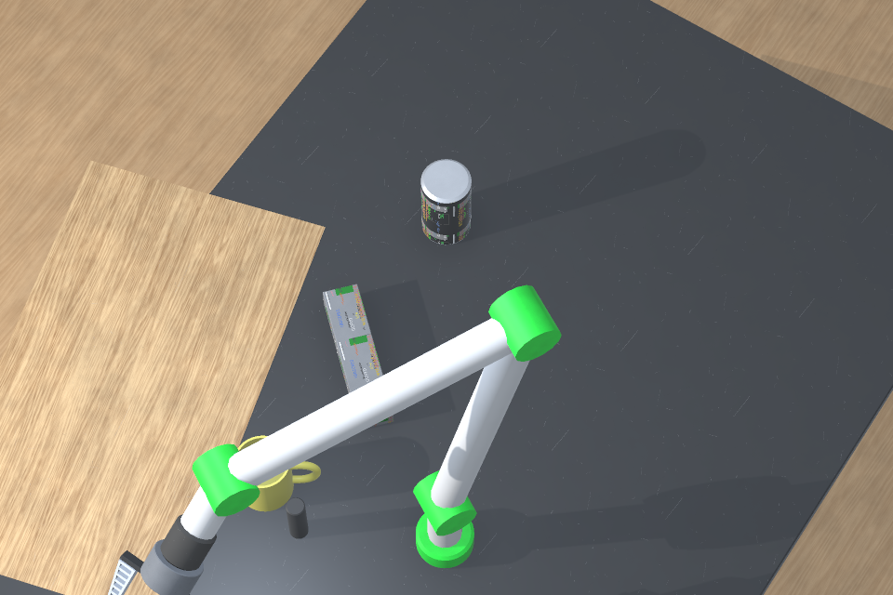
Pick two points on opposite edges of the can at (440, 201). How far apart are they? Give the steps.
Physical size ~ 6.4 cm
Edges: (421, 201), (471, 201)
Size in pixels = 471 - 421 = 50 px
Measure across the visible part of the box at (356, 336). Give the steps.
Physical size ~ 4.7 cm
Edges: (335, 342), (370, 333)
Size in pixels = sqrt((370 - 335)**2 + (342 - 333)**2) = 36 px
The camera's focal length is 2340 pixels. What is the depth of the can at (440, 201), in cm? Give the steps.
Depth = focal length * physical size / size in pixels = 2340 * 6.4 / 50 = 299.5 cm
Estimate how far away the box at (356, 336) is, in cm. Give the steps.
Depth = focal length * physical size / size in pixels = 2340 * 4.7 / 36 = 305.5 cm
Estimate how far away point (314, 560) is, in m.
2.930
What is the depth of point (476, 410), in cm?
261.2
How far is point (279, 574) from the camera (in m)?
2.922
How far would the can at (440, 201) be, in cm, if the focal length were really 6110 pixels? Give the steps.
Depth = focal length * physical size / size in pixels = 6110 * 6.4 / 50 = 782.1 cm
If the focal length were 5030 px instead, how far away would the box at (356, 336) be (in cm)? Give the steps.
Depth = focal length * physical size / size in pixels = 5030 * 4.7 / 36 = 656.7 cm
